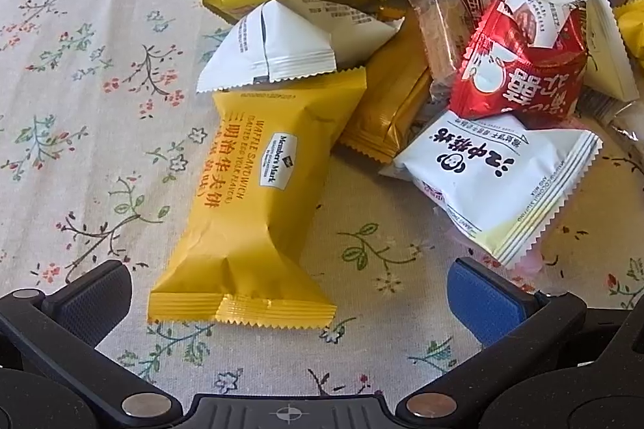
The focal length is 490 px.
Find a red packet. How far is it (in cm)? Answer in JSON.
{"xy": [504, 75], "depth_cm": 17.3}
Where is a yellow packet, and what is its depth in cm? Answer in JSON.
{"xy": [233, 268], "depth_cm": 16.8}
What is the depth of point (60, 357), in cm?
7.0
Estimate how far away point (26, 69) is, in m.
0.291
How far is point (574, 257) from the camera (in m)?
0.183
